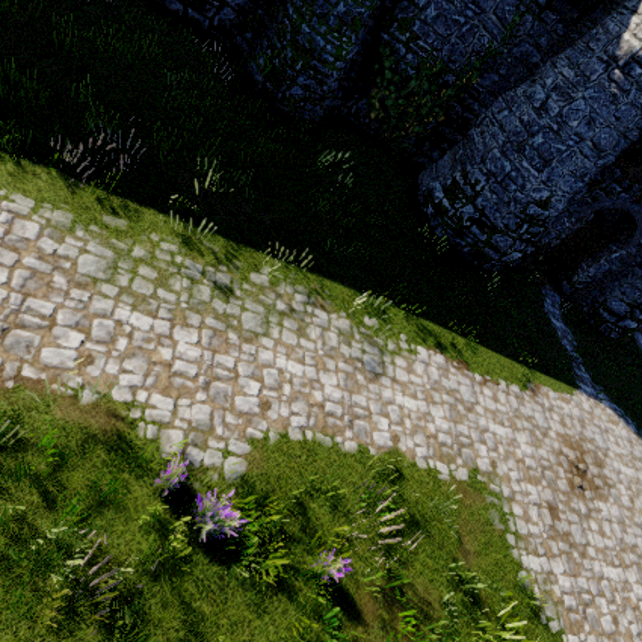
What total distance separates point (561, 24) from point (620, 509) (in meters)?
14.1

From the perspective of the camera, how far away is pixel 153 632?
546 centimetres

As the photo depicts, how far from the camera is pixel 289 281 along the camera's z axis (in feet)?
33.5

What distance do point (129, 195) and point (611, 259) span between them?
16.7 metres

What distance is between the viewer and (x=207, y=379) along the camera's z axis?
312 inches

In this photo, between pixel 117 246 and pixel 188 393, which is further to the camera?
pixel 117 246

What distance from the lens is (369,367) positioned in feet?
33.4

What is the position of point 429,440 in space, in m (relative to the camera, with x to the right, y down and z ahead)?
(2.25, 2.40, 9.91)

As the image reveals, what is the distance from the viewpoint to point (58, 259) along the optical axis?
25.1ft

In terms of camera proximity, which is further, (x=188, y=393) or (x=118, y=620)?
(x=188, y=393)

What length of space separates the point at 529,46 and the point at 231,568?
52.8 feet

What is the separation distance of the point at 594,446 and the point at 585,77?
10.2 meters

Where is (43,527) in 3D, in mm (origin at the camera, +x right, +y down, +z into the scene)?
(-3009, 2234, 5727)

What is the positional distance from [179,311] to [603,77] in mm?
12088

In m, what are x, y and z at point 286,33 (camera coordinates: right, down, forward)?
(-0.93, -7.89, 12.80)

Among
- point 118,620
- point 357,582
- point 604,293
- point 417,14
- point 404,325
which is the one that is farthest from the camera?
point 604,293

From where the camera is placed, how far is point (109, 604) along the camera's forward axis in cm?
580

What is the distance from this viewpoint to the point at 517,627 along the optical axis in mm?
8468

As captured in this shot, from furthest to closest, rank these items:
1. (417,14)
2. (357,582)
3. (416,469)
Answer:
(417,14), (416,469), (357,582)

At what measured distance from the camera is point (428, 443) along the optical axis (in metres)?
9.84

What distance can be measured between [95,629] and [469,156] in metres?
14.6

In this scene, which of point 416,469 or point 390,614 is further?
point 416,469

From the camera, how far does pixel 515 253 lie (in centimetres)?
1605
